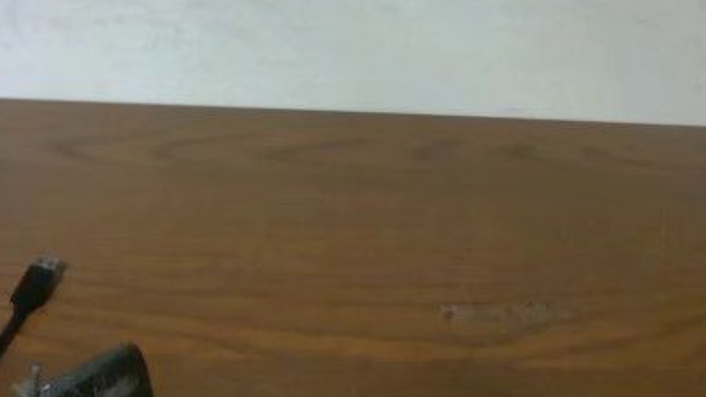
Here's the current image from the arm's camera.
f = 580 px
Tell me if pixel x=162, y=168 is beyond 47 inches from the camera.
No.
Farther one, pixel x=205, y=155 or pixel x=690, y=294?
Pixel x=205, y=155.
From this vantage point, how far off is pixel x=472, y=221? (in inches) Roughly is fine.
17 inches.
Work out how much farther pixel x=536, y=86 lies from the camera than pixel x=605, y=315 does. (in inches) Roughly is fine.
9 inches.
Distance between pixel x=205, y=155 and pixel x=536, y=86 please
(in inches) Roughly is fine.
13 inches.
